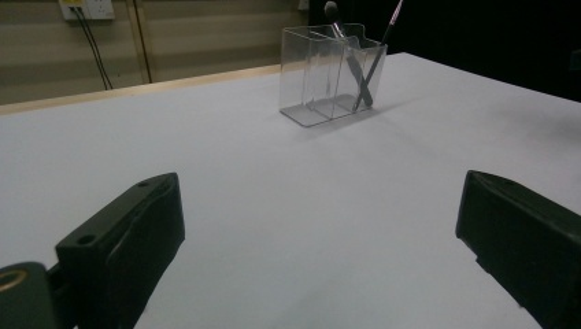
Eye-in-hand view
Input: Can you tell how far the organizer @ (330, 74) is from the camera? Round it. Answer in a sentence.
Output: The distance between the lens and the organizer @ (330, 74) is 33 cm.
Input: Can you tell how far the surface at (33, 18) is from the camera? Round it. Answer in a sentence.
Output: The distance between the lens and the surface at (33, 18) is 106 cm.
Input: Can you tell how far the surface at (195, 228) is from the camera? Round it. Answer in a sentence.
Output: The distance between the lens and the surface at (195, 228) is 21 cm.
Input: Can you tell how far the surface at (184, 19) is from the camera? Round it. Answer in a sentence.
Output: The distance between the lens and the surface at (184, 19) is 136 cm.
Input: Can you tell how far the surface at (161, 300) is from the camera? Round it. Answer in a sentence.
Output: The distance between the lens and the surface at (161, 300) is 17 cm.
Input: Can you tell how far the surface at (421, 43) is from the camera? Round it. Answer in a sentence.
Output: The distance between the lens and the surface at (421, 43) is 108 cm.
